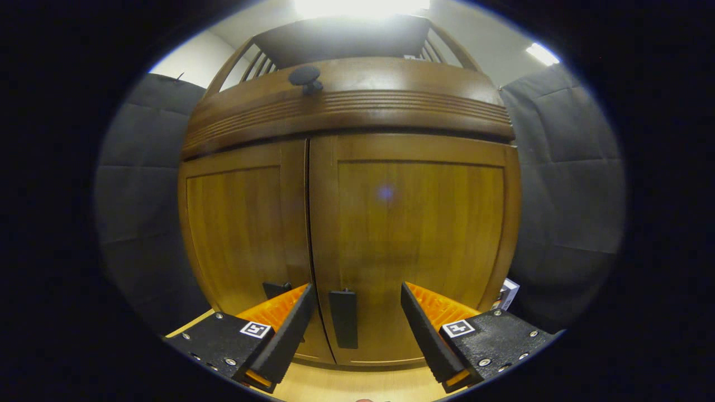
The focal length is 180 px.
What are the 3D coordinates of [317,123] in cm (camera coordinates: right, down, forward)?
(-4.8, -10.8, 18.3)

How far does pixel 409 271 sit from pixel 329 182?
14.8cm

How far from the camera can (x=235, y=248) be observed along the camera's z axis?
21.4cm

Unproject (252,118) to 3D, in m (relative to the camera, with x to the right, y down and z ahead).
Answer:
(-0.147, -0.137, 0.189)

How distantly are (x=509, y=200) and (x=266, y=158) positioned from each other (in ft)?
1.032

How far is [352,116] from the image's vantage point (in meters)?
0.178

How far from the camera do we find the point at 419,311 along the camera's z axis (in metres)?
0.094

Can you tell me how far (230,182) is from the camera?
20.2 cm

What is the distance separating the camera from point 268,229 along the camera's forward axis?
20.4 centimetres

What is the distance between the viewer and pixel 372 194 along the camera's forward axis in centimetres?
18.7

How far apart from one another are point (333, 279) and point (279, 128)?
0.732 ft

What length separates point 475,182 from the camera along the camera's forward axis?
172 mm

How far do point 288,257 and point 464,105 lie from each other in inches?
12.42

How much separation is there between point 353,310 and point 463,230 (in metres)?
0.172

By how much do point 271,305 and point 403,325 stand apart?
208mm

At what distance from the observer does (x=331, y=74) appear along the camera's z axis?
0.178 meters

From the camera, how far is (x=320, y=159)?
7.38 inches

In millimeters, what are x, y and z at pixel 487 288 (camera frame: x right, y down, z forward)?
(193, 142, 188)
